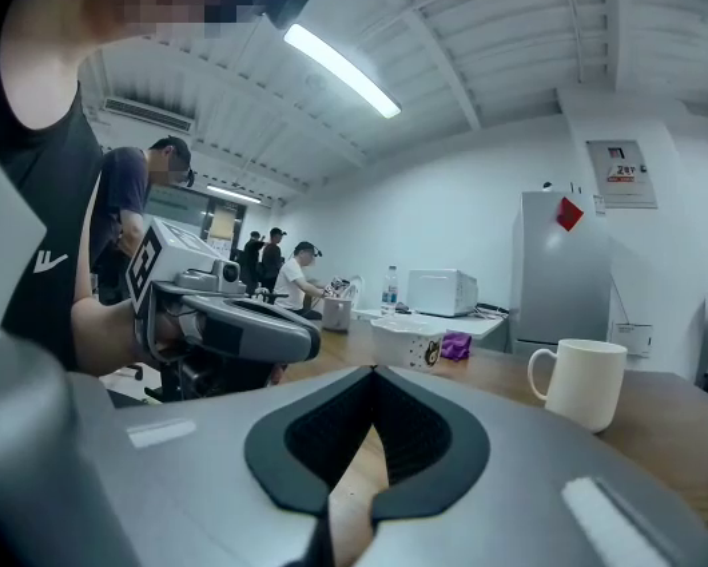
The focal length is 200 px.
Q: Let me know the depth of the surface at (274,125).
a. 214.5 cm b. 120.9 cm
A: a. 214.5 cm
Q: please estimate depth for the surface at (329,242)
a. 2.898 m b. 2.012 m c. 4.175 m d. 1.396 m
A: a. 2.898 m
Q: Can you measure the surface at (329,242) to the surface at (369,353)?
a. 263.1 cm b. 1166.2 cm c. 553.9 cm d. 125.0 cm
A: a. 263.1 cm
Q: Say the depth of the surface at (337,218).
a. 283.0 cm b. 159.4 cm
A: a. 283.0 cm
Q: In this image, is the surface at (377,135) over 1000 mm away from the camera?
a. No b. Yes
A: b. Yes
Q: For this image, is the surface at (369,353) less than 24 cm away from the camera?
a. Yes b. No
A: b. No
